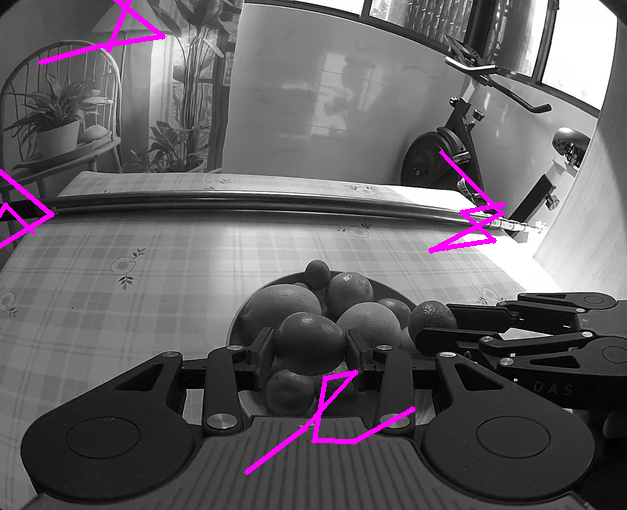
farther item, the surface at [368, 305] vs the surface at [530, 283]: The surface at [530, 283]
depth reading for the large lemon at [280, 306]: 22cm
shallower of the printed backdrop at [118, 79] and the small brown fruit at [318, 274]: The small brown fruit
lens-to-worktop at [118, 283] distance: 27cm
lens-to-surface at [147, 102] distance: 75cm
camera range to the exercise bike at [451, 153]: 116cm
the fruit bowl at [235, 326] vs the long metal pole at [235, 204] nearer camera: The fruit bowl
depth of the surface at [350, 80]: 127cm
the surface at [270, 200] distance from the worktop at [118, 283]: 24cm
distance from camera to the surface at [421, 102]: 139cm
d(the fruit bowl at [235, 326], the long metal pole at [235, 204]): 22cm
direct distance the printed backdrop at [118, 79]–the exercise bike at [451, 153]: 135cm
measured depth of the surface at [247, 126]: 132cm
